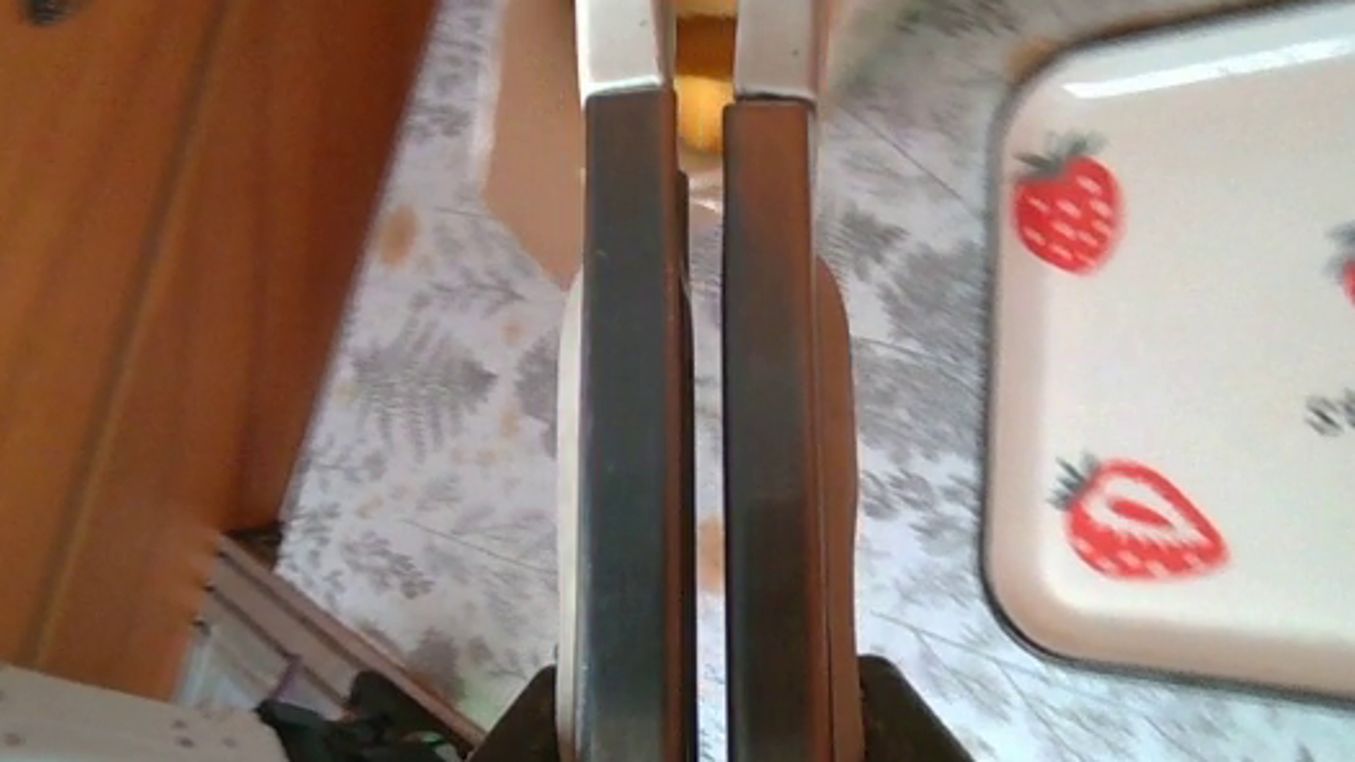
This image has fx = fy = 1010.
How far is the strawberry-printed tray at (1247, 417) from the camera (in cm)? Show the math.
True span ~ 26.0 cm
Edges: (1246, 14), (1246, 680)
Span in the image = 680 - 14 = 666 px
Depth = focal length * true span / span in the image = 1010 * 26.0 / 666 = 39.4 cm
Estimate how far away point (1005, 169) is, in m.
0.449
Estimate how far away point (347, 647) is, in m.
0.692
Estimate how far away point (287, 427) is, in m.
0.826
